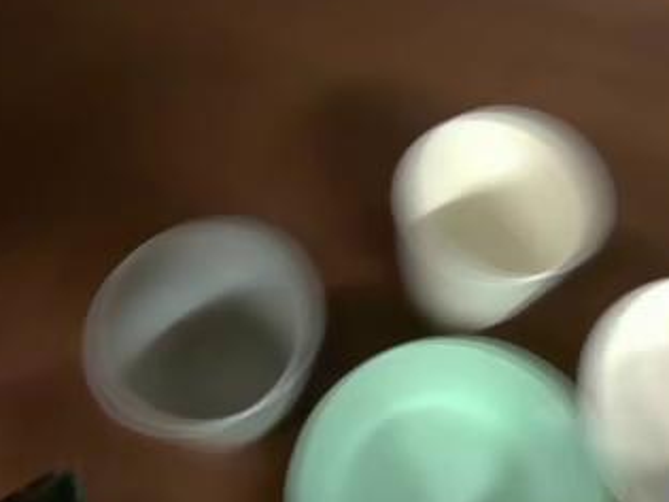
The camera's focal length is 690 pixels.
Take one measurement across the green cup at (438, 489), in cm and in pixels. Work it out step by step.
Actual size ~ 11.8 cm
Edges: (287, 489), (604, 489)
Size in the image = 604 - 287 = 317 px
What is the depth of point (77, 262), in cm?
34.6
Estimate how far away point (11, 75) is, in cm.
39.9
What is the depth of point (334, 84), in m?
0.408
